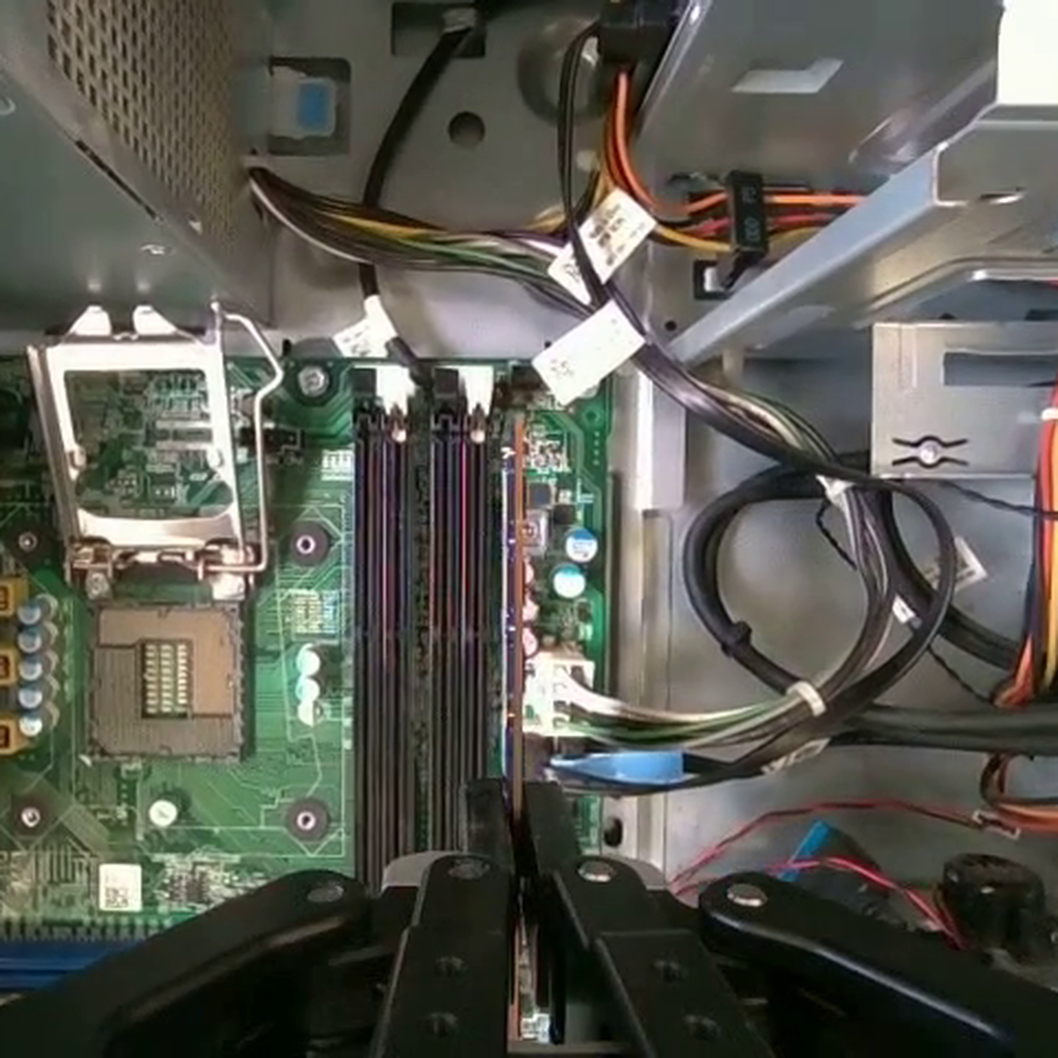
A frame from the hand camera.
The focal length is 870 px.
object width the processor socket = 4.0 cm
